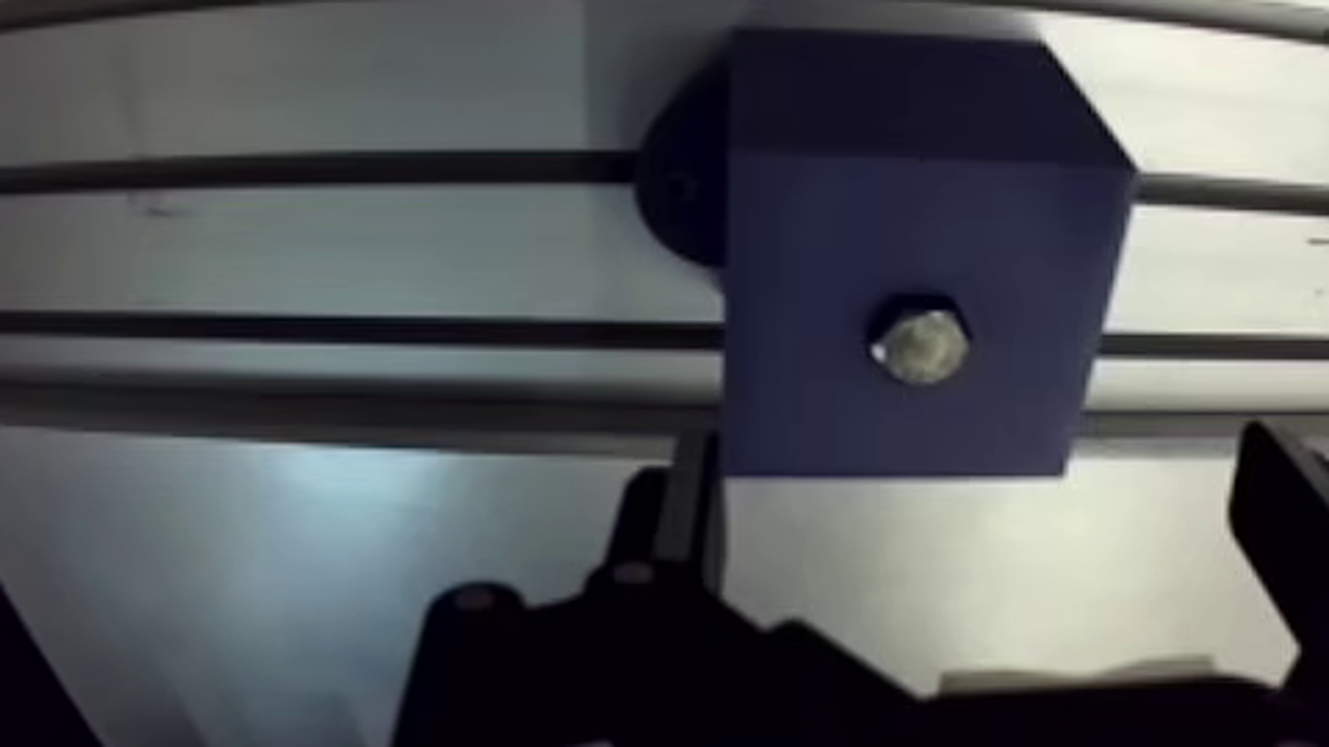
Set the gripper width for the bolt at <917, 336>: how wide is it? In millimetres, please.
18 mm.
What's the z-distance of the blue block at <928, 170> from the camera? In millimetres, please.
184 mm.
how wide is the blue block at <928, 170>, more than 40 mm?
Yes.
